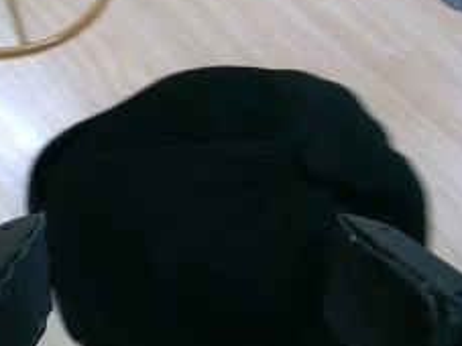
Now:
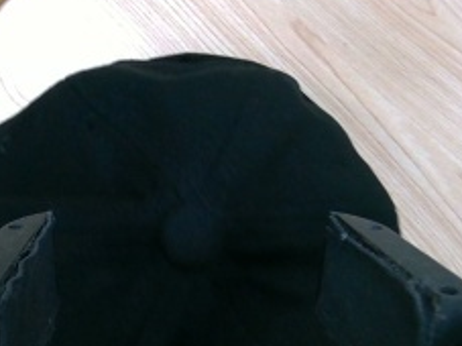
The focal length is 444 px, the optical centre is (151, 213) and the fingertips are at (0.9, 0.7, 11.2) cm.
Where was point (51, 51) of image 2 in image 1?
[119, 73]
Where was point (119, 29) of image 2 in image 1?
[175, 62]
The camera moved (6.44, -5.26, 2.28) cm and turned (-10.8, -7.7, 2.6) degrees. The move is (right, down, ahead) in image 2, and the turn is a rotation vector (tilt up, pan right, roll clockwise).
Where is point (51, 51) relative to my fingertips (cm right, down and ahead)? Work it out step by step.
In image 1: (119, 73)
Lens distortion: small
Without the rotation = (119, 73) rotated by (10.8, 7.7, -2.6) degrees = (170, -25)
Disparity in x = 170 - 51 = 119 px
Pixels from centre = 170 - 151 = 19 px
Depth = (focal length × move right - pixels from centre × move ahead) / disparity = (444 × 6.44 - 19 × 2.28) / 119 = (2859.36 - 43.32) / 119 = 2816.04 / 119 = 23.7 cm
Right of the camera = (x - centre x) × depth / focal length = (51 - 151) × 23.7 / 444 = -5.3 cm
Down from the camera = (y - centre y) × depth / focal length = (51 - 213) × 23.7 / 444 = -8.6 cm
From the fingertips = (right, down, depth) - fingertips = (-5.3, -8.6, 23.7) - (0.9, 0.7, 11.2) = (-6.2, -9.3, 12.5) cm
Between the fingers? no
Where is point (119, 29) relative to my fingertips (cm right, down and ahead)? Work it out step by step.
In image 1: (175, 62)
Lens distortion: small
Without the rotation = (175, 62) rotated by (10.8, 7.7, -2.6) degrees = (231, -45)
Disparity in x = 231 - 119 = 112 px
Pixels from centre = 231 - 151 = 80 px
Depth = (focal length × move right - pixels from centre × move ahead) / disparity = (444 × 6.44 - 80 × 2.28) / 112 = (2859.36 - 182.4) / 112 = 2676.96 / 112 = 23.9 cm
Right of the camera = (x - centre x) × depth / focal length = (119 - 151) × 23.9 / 444 = -1.7 cm
Down from the camera = (y - centre y) × depth / focal length = (29 - 213) × 23.9 / 444 = -9.9 cm
From the fingertips = (right, down, depth) - fingertips = (-1.7, -9.9, 23.9) - (0.9, 0.7, 11.2) = (-2.6, -10.6, 12.7) cm
Between the fingers? no
